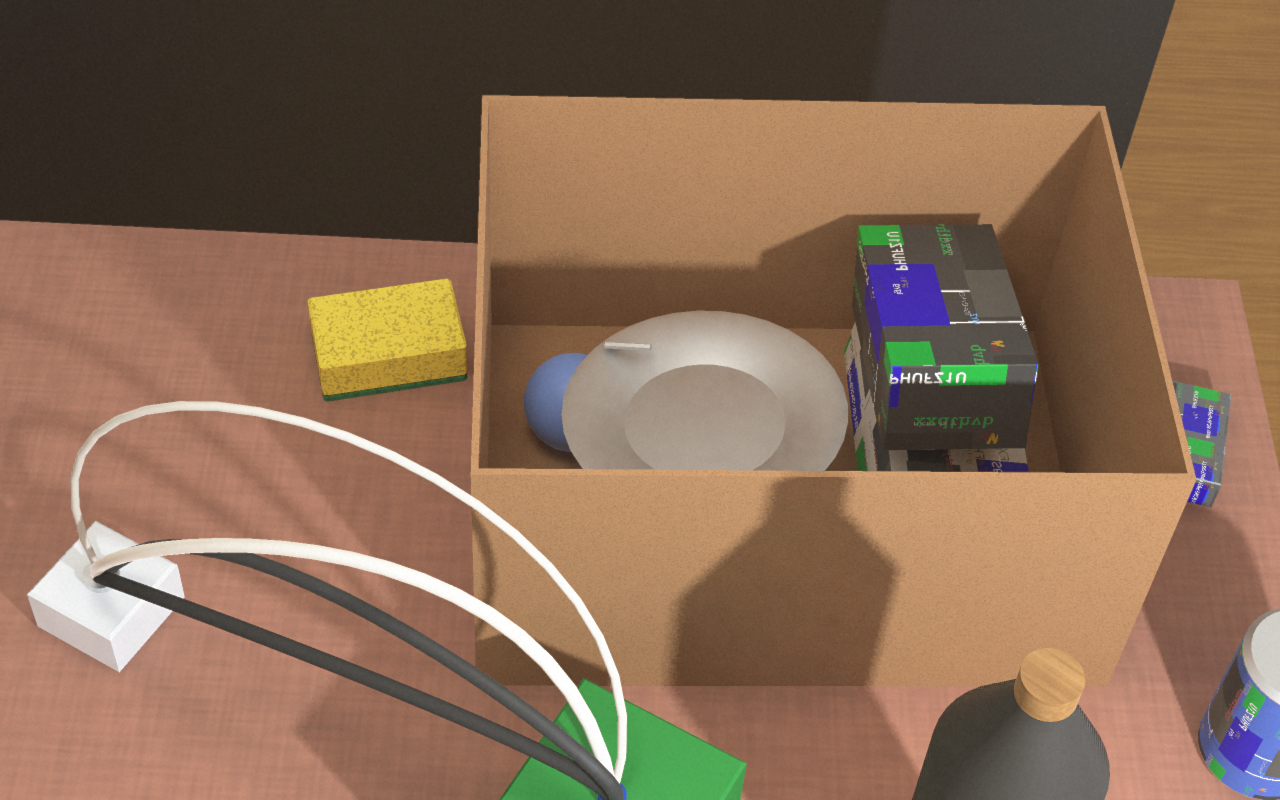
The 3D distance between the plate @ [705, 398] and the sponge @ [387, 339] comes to 0.23m.
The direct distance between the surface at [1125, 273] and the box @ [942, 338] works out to 0.12m.
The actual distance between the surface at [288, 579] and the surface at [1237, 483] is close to 0.66m.
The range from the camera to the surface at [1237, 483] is 1.42m.
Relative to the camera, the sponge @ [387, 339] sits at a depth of 1.41m.
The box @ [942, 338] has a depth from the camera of 1.27m.
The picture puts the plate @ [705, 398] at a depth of 1.34m.
